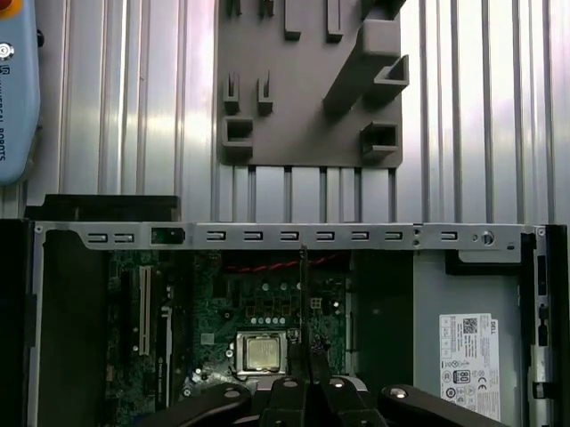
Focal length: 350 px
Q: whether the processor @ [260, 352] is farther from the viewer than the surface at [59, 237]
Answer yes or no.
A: yes
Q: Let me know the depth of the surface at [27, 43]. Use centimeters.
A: Around 33.1cm.
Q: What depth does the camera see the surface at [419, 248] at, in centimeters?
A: Close to 22.5cm.
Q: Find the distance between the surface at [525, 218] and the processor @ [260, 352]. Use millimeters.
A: roughly 343mm
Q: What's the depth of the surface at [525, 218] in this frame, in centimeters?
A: About 41.2cm.
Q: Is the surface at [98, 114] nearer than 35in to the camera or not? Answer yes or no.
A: yes
